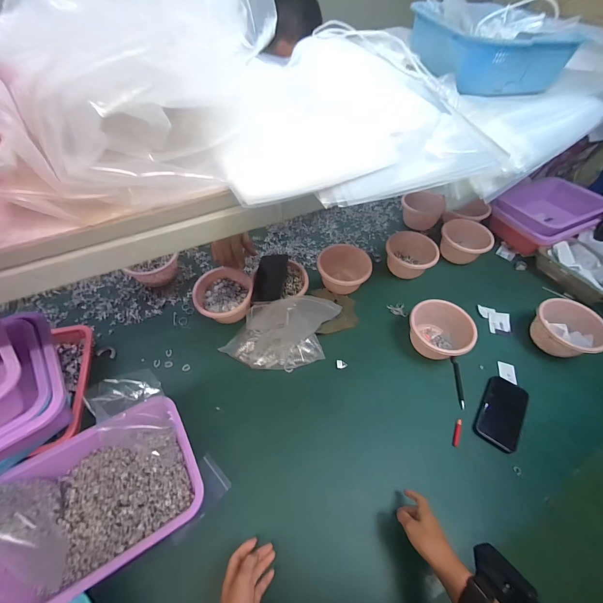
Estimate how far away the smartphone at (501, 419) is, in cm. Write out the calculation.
Edge pixels: (512, 383), (492, 444)
Real size parallel to the image plane ≈ 14.6 cm
Size in pixels = √((512 − 492)² + (444 − 383)²) = 64 px
Focal length ≈ 290 px
Distance from the camera = focal length × real size ÷ size in pixels = 290 × 14.6 ÷ 64 = 66.2 cm
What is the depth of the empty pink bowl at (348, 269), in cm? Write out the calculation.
Edge pixels: (317, 268), (372, 268)
Real size parallel to the image plane ≈ 16.0 cm
Size in pixels = 372 − 317 = 55 px
Distance from the camera = focal length × real size ÷ size in pixels = 290 × 16.0 ÷ 55 = 84.4 cm
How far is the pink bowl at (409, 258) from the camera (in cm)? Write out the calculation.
Edge pixels: (386, 255), (439, 255)
Real size parallel to the image plane ≈ 16.4 cm
Size in pixels = 439 − 386 = 53 px
Distance from the camera = focal length × real size ÷ size in pixels = 290 × 16.4 ÷ 53 = 89.7 cm
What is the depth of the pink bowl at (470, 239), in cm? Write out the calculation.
Edge pixels: (440, 242), (494, 242)
Real size parallel to the image plane ≈ 16.6 cm
Size in pixels = 494 − 440 = 54 px
Distance from the camera = focal length × real size ÷ size in pixels = 290 × 16.6 ÷ 54 = 89.1 cm
